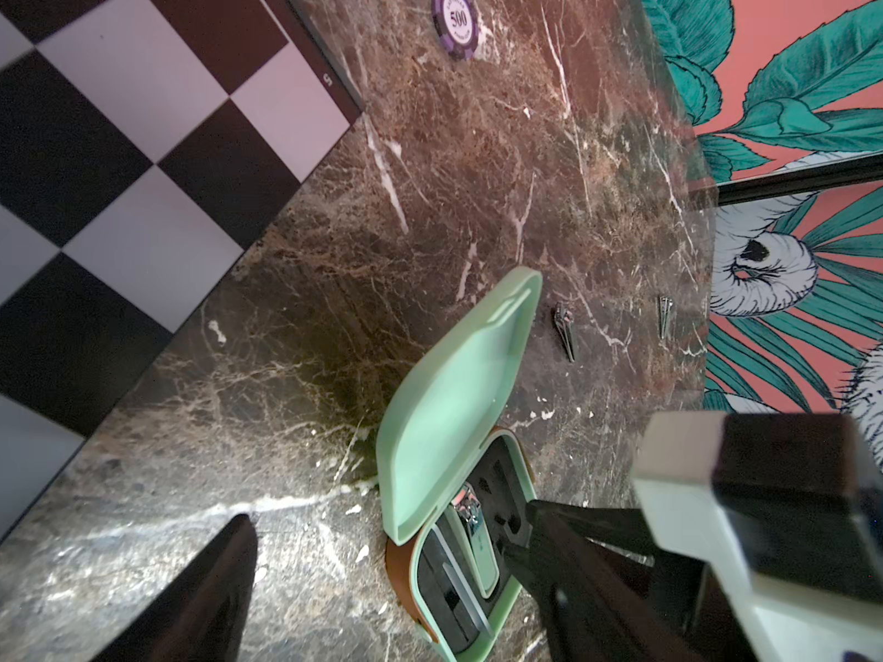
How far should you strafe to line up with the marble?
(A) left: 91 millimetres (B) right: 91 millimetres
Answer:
B
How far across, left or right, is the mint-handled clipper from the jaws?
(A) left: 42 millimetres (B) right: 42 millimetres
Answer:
B
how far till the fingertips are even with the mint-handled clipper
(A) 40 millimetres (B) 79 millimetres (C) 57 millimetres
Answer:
B
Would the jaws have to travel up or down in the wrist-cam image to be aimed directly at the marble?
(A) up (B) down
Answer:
A
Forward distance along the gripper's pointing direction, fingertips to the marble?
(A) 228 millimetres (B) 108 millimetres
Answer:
A
